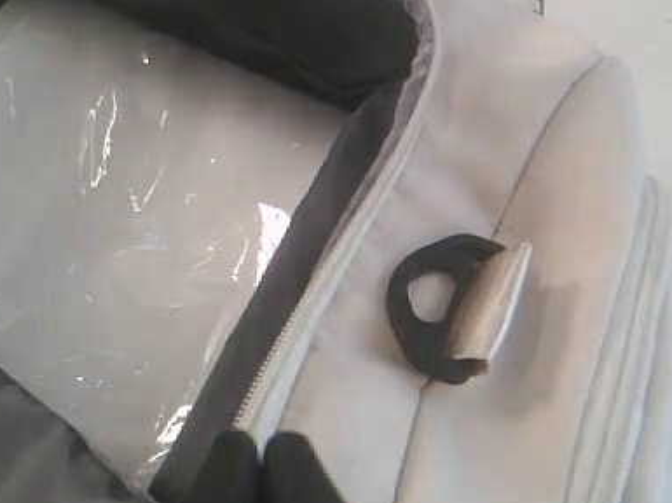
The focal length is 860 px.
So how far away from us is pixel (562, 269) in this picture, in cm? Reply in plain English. The z-distance from the camera to pixel (562, 269) is 25.0 centimeters.
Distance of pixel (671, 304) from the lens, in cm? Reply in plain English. The camera sees pixel (671, 304) at a depth of 43.9 centimeters.
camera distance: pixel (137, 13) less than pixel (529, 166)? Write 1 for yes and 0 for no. 0
